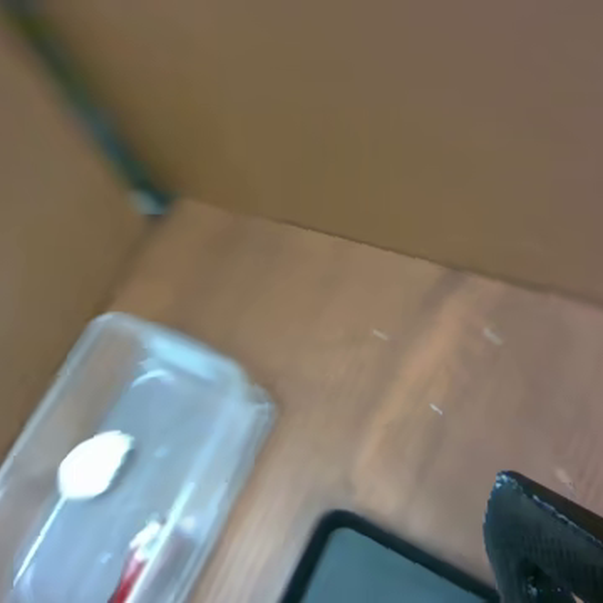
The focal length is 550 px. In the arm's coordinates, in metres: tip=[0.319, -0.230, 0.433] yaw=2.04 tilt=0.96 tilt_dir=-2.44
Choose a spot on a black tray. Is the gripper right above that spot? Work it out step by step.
Black tray: pixel (382, 572)
Spot straight below the gripper: (388, 573)
Offset right in the image ≈ -0.005 m
Offset up in the image ≈ 0.001 m
Image right, in the arm's axes = (cos(yaw), sin(yaw)) = (cos(2.04), sin(2.04)) = (-0.452, 0.892)
Image up, in the arm's axes = (-sin(yaw), cos(yaw)) = (-0.892, -0.452)
Move = offset right * image right + offset up * image up = -0.005 * (-0.452, 0.892) + 0.001 * (-0.892, -0.452) = (0.001, -0.005) m
Goal = tip + move = (0.319, -0.230) + (0.001, -0.005) = (0.320, -0.235) m
Distance to move = sqrt(0.001^2 + (-0.005)^2) = 0.005 m
Lined up (within 0.02 m)? 0.005 < 0.02, so yes
